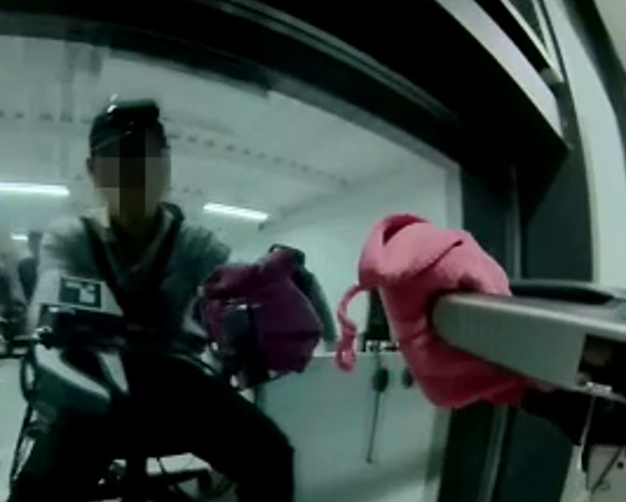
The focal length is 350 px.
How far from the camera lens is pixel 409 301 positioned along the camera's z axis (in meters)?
0.181

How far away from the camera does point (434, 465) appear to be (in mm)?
484

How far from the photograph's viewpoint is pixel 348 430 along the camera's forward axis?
1.180m

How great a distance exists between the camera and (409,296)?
17.9cm

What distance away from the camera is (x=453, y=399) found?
186 mm

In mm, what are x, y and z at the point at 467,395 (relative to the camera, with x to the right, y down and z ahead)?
(87, 72, 179)

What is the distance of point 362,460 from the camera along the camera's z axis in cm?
120.2

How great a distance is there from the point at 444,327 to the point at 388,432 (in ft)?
4.453

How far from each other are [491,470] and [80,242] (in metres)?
0.867

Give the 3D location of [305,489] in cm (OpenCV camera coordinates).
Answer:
(0.7, 79.5, 101.7)

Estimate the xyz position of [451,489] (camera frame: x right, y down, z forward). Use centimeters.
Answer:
(23.0, 33.9, 45.0)

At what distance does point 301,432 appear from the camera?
104.8 cm

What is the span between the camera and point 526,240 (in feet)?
1.577

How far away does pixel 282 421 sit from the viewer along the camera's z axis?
1.008m

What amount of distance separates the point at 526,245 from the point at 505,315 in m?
0.390
